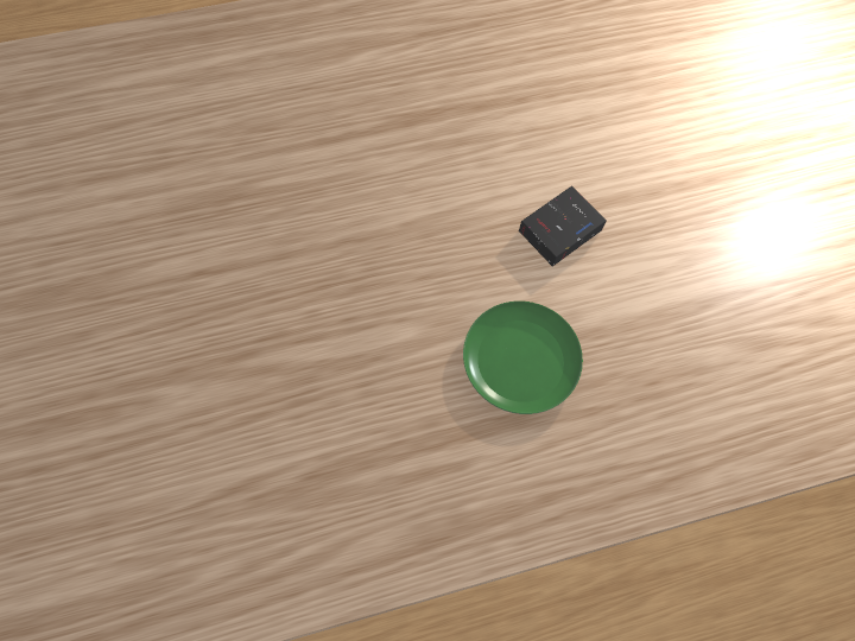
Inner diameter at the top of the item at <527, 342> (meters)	0.17
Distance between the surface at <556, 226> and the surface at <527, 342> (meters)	0.19
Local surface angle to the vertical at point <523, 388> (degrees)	90
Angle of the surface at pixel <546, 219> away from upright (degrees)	90
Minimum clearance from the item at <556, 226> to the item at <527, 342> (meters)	0.08
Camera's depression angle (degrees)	67
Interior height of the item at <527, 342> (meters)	0.02
